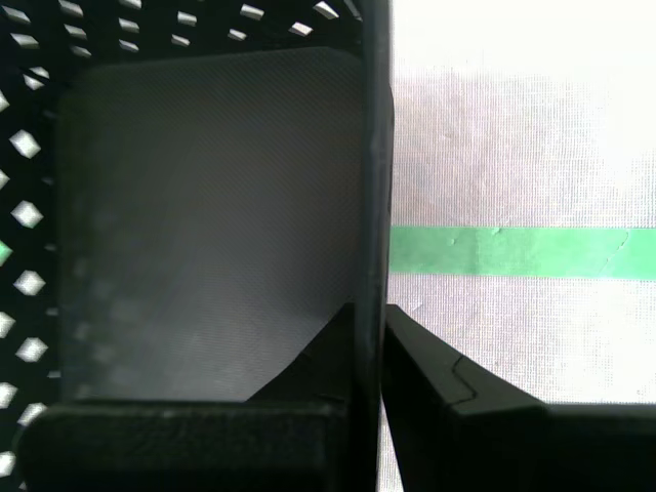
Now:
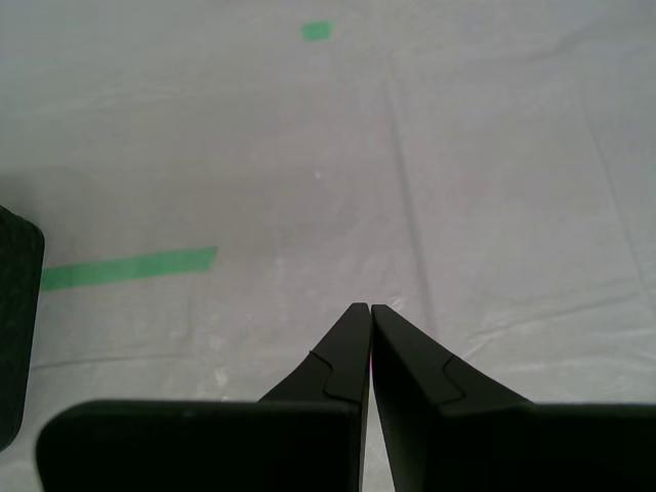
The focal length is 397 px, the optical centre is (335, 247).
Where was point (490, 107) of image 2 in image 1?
out of view
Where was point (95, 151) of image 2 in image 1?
out of view
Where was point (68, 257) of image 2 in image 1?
[463, 210]
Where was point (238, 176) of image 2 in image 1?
out of view
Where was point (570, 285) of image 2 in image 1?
out of view
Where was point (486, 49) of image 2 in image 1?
out of view
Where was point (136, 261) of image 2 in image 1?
[621, 241]
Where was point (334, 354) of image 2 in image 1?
on the gripper
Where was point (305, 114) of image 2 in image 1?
out of view
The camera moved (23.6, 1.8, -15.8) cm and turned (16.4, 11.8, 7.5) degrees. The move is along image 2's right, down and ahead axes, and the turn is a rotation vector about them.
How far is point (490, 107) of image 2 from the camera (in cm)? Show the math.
Same point in image 1: out of view, so can't triangulate
Depth by eye: about 35.0 cm
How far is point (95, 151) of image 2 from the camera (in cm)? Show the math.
Same point in image 1: out of view, so can't triangulate
Depth by eye: about 34.5 cm
